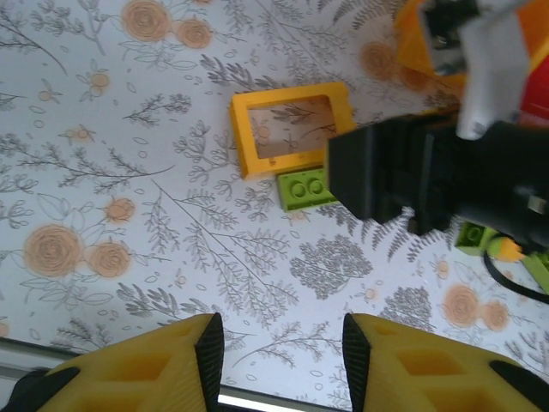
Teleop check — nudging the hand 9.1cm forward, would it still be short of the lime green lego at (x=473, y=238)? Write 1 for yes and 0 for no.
1
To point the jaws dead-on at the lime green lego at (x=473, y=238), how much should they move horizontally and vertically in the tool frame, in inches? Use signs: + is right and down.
(7.2, 3.6)
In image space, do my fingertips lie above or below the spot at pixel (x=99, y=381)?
above
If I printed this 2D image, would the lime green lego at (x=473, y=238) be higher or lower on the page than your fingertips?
higher
